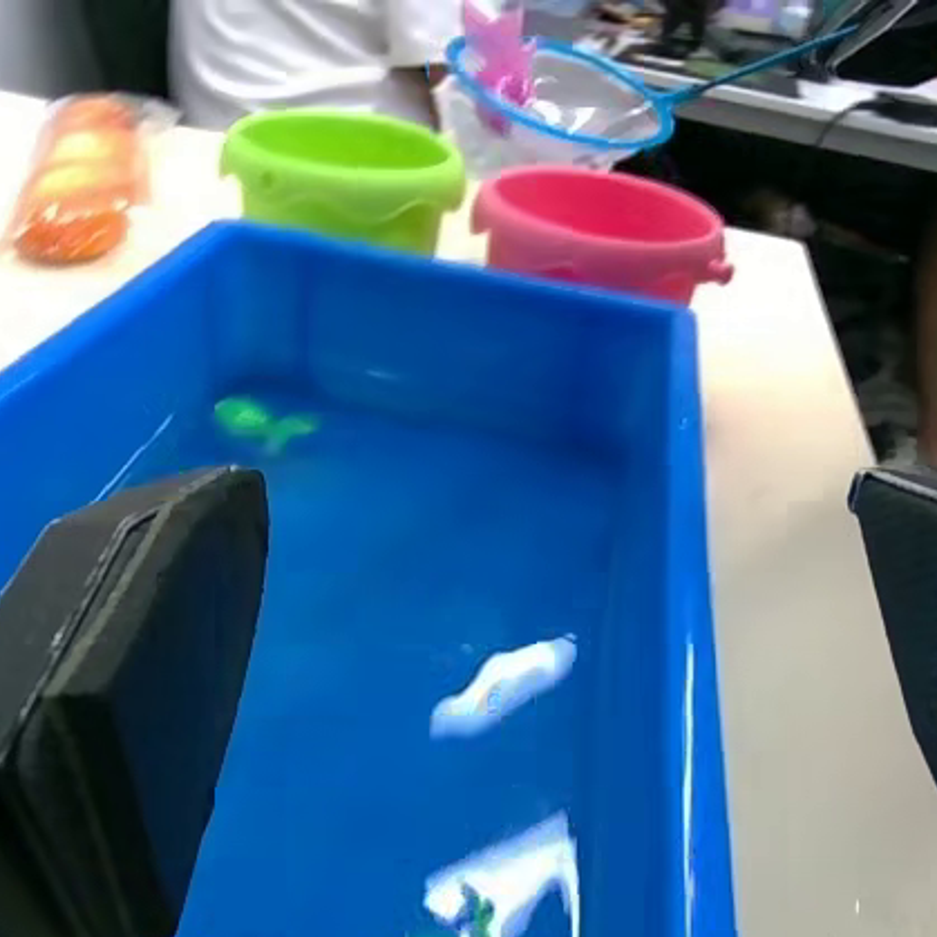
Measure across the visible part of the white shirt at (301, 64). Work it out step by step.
True size ≈ 27.1 cm
Endpoints: (171, 64), (426, 64)
Apparent size = 426 - 171 = 255 px
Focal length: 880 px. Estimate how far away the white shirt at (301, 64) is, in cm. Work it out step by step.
Depth = focal length * true size / apparent size = 880 * 27.1 / 255 = 93.5 cm
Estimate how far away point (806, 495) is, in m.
0.399
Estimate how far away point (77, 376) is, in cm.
25.8
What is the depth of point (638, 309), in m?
0.337
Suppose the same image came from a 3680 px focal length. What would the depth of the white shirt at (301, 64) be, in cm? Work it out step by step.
Depth = focal length * true size / apparent size = 3680 * 27.1 / 255 = 391.1 cm
